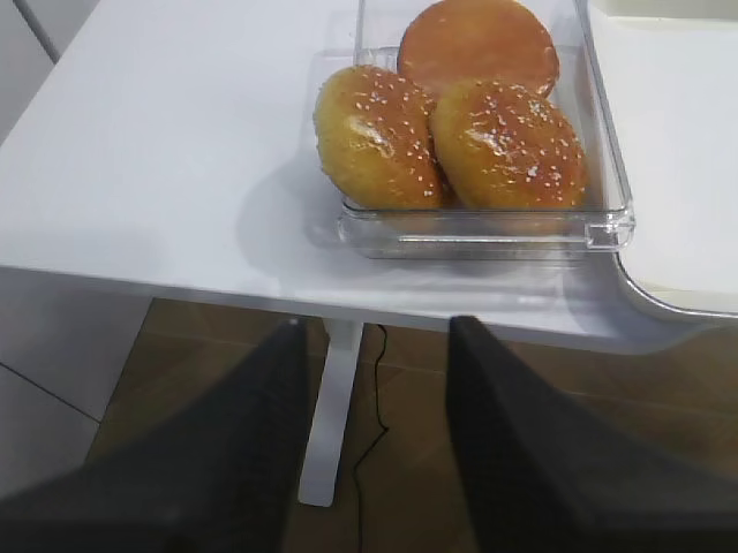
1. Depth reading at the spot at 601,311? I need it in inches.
11.3 inches
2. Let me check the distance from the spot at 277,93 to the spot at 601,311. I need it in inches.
9.8 inches
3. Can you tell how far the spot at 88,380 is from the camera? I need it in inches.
41.0 inches
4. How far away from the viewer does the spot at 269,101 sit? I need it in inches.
15.1 inches
